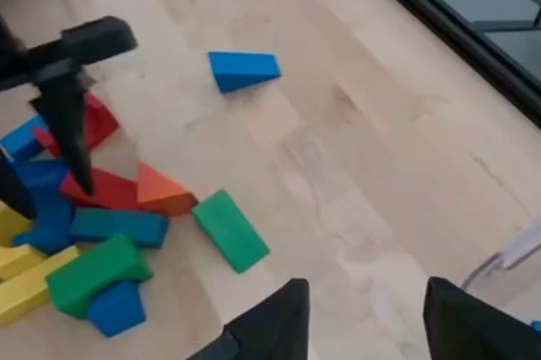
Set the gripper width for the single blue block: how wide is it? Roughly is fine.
about 3 cm

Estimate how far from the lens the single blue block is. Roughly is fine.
about 40 cm

